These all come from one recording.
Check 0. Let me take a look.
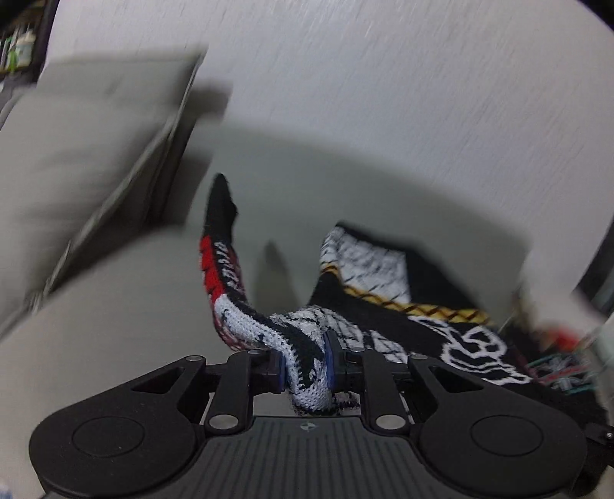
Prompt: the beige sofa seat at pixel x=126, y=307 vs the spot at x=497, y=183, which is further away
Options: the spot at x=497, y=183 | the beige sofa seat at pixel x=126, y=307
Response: the spot at x=497, y=183

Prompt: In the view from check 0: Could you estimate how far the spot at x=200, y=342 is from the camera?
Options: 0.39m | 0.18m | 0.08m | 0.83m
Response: 0.39m

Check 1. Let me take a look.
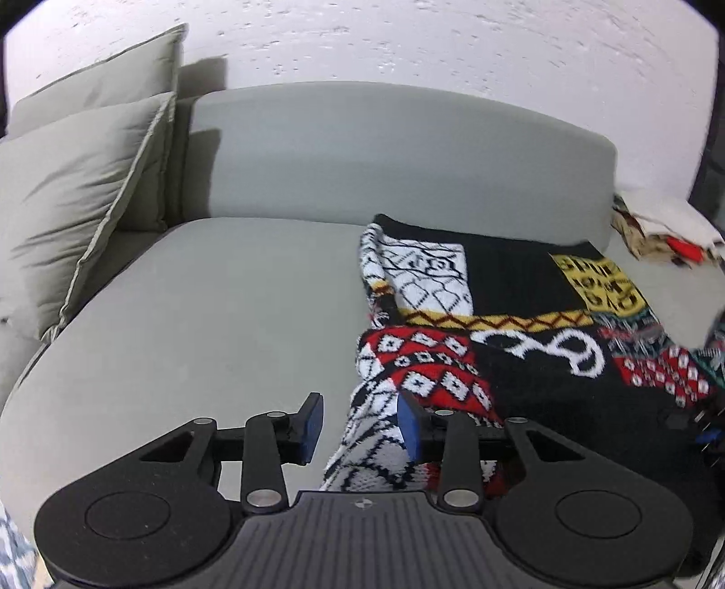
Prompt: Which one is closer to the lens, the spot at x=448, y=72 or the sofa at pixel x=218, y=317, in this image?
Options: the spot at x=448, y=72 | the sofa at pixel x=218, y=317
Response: the sofa at pixel x=218, y=317

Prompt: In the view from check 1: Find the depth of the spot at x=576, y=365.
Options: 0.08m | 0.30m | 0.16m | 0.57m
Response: 0.30m

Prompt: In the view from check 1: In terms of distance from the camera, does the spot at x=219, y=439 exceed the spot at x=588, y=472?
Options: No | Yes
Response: Yes

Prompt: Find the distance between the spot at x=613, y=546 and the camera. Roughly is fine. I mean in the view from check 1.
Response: 0.04m.

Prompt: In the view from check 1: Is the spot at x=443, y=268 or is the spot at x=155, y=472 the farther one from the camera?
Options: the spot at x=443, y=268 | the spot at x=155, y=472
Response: the spot at x=443, y=268

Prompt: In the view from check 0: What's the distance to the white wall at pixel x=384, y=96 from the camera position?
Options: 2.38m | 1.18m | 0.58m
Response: 0.58m

